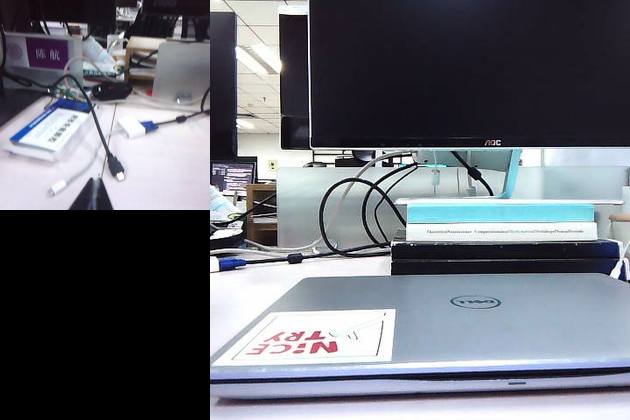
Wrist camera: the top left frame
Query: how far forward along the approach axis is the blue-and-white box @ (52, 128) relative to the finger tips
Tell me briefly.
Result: 25.3 centimetres.
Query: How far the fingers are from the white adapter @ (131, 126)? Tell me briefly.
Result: That's about 33.0 centimetres.
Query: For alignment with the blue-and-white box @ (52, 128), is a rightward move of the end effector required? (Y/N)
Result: N
